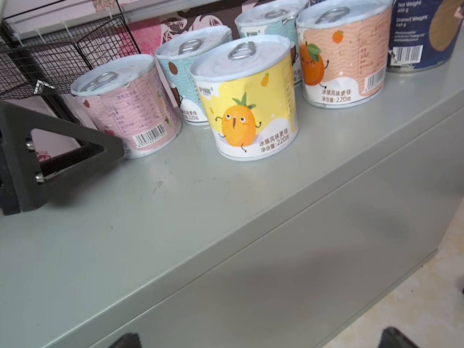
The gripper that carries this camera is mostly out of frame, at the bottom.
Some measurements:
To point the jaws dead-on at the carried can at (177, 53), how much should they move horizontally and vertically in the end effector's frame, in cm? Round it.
You'd move 7 centimetres to the left and 10 centimetres up.
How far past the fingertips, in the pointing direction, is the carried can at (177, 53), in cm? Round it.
Approx. 19 centimetres.
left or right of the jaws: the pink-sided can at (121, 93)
Left, that's it.
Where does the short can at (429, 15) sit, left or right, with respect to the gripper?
That's right.
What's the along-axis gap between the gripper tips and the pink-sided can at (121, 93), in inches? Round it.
Around 6 inches to go.
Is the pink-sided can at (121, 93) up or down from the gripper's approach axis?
It's up in the gripper's frame.
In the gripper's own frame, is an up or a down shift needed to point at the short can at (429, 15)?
In the gripper's frame, the vertical direction toward the short can at (429, 15) is up.
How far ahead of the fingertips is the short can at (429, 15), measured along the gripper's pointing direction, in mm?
Approx. 179 millimetres.
